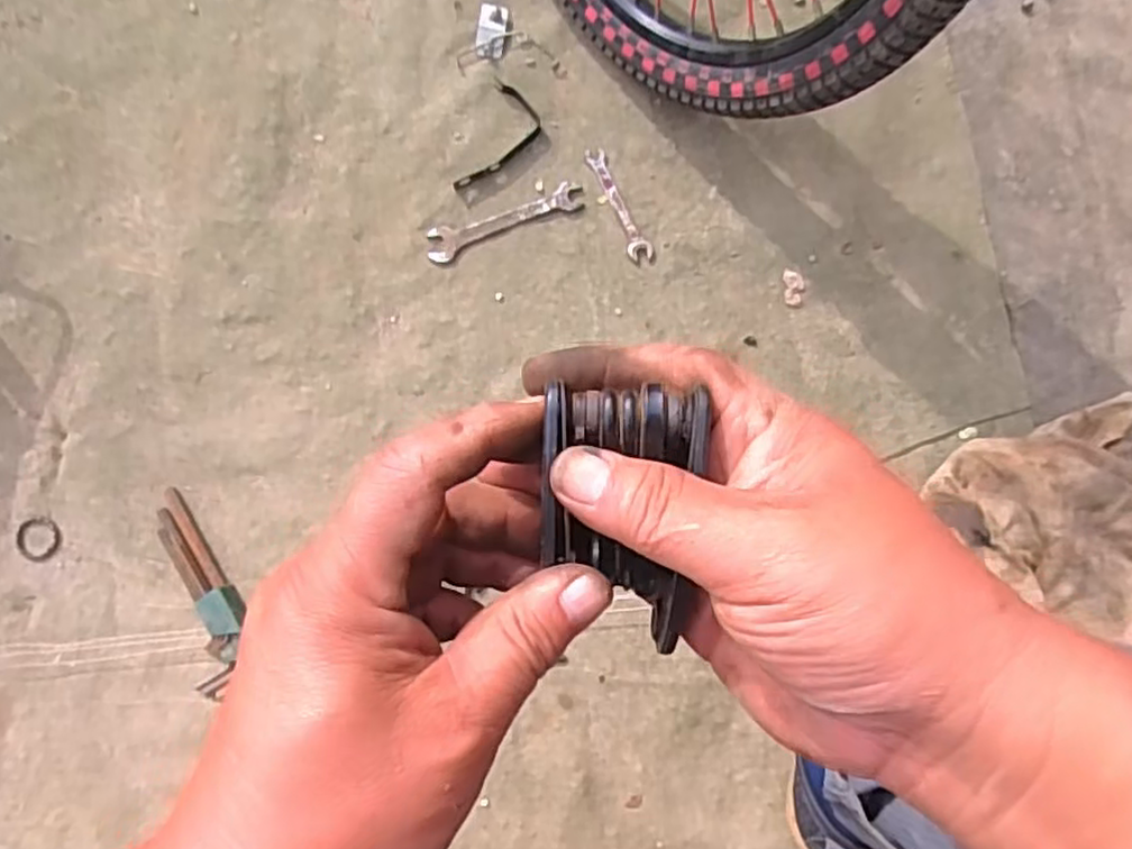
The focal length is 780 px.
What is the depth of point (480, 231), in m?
0.719
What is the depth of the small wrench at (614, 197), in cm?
72.4
